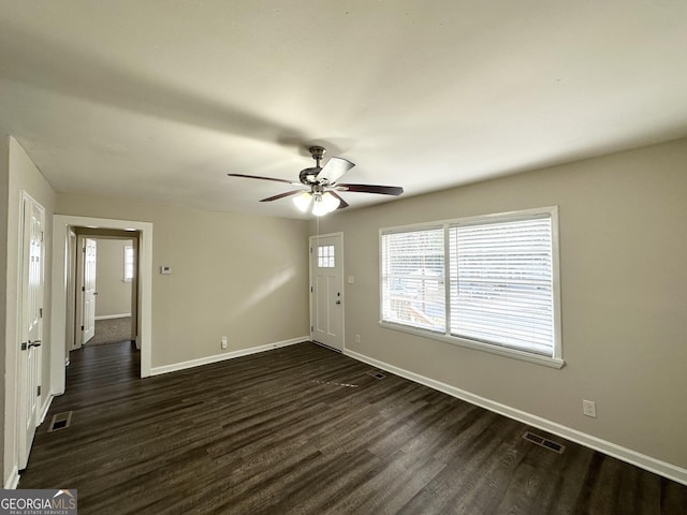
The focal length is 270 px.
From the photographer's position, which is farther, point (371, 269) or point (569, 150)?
point (371, 269)

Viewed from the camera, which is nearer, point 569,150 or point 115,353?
point 569,150

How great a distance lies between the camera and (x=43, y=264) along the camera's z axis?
2.72m

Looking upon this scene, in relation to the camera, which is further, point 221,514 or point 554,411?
point 554,411

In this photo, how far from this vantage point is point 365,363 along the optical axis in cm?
424

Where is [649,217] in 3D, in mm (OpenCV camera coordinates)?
(2330, -306, 2062)

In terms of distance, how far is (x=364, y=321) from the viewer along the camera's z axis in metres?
4.33

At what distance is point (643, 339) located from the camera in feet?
6.84

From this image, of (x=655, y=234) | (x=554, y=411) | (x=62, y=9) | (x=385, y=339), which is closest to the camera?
(x=62, y=9)

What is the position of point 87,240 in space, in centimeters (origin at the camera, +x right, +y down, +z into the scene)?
(-516, -34, 547)

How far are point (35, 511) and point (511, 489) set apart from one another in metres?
3.02

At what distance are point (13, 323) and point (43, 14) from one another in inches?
76.3

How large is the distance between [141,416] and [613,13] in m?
4.35

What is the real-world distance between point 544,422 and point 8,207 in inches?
177

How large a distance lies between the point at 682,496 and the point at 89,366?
6583mm

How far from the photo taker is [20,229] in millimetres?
1947

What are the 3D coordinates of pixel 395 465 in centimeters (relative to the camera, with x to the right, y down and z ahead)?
(40, 161, 211)

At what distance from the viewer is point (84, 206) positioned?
3.41 metres

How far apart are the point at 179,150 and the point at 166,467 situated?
244cm

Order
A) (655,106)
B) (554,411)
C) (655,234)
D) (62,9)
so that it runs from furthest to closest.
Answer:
(554,411), (655,234), (655,106), (62,9)

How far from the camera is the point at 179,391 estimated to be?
3.34 m

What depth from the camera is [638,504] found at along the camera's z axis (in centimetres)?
176

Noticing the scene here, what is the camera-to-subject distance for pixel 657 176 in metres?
2.04
